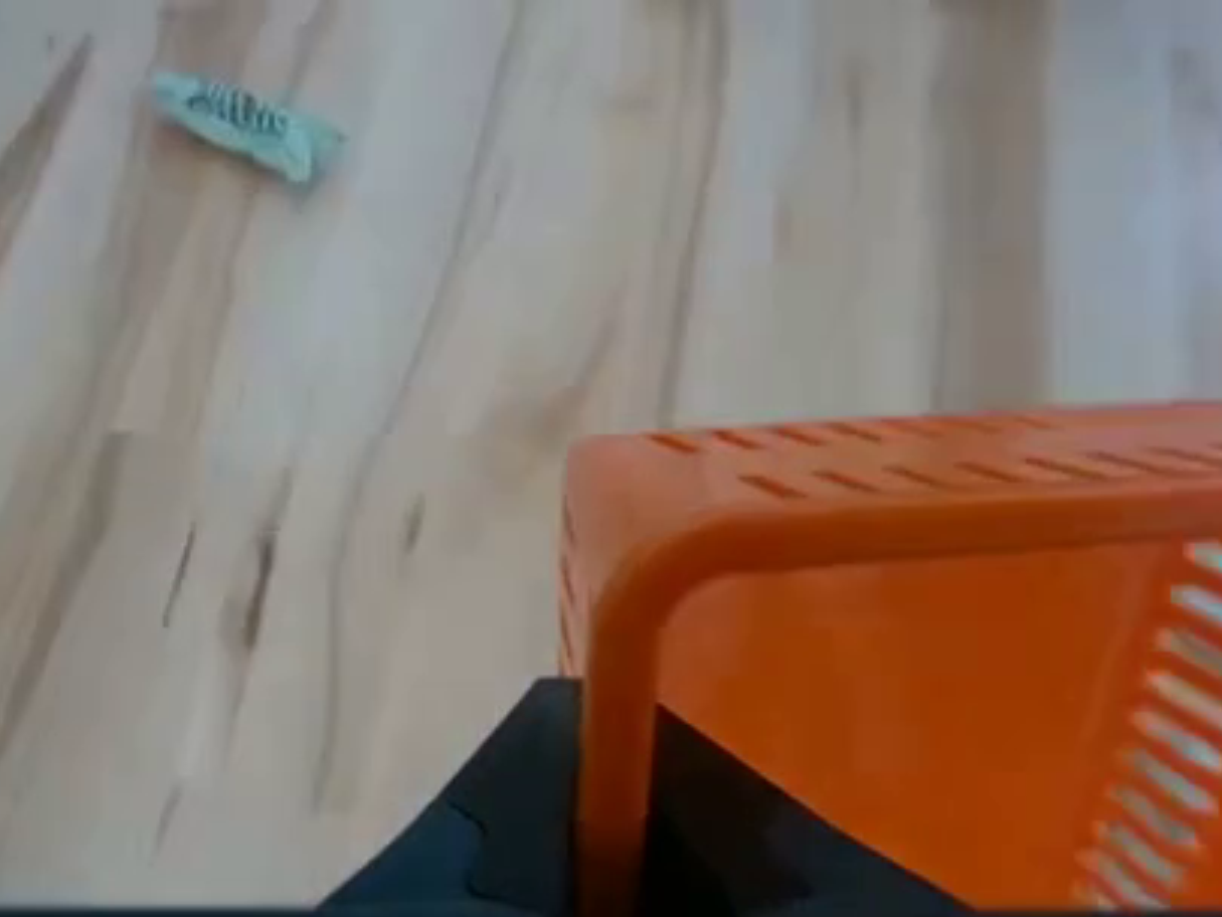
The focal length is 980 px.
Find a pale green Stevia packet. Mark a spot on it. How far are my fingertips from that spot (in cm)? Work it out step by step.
Where the fingertips would meet: at (593, 724), depth ≈ 11.0 cm
Pale green Stevia packet: at (291, 140), depth ≈ 28.3 cm
Ahead = object depth - fingertip depth = 28.3 - 11.0 = 17.3 cm
Right of the fingertips ≈ -7.2 cm
Down from the fingertips ≈ -14.0 cm
Straight-line distance = √(ahead² + right² + down²) = √(17.3² + (-7.2)² + (-14.0)²) = 23.4 cm
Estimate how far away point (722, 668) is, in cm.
16.6
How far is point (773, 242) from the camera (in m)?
0.30
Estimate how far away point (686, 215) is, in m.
0.30
